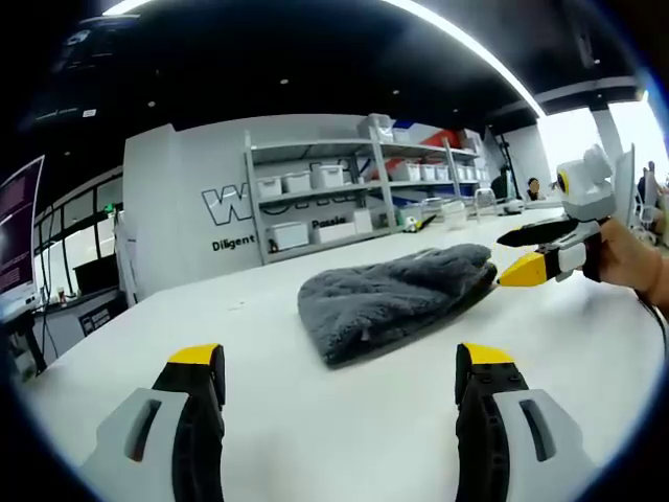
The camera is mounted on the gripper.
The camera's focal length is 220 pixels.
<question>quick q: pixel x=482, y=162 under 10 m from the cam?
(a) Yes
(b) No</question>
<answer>a</answer>
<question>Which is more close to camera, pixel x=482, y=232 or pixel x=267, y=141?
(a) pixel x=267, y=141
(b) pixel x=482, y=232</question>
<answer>b</answer>
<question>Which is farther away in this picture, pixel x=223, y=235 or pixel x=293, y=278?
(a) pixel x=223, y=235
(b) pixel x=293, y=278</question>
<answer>a</answer>
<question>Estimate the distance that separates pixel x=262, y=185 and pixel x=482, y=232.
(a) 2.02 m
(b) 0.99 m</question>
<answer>a</answer>
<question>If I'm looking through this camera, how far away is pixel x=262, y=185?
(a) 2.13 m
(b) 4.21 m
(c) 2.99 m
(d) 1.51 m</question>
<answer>a</answer>
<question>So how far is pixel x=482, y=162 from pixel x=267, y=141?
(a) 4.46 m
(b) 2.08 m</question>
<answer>a</answer>
